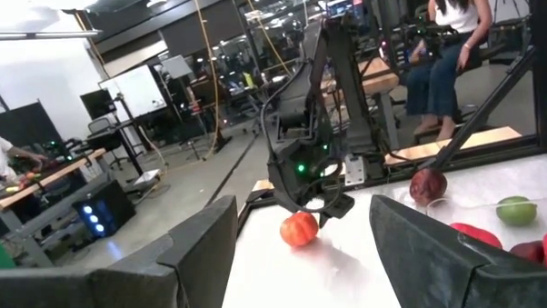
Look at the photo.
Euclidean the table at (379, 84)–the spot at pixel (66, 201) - 3.1 m.
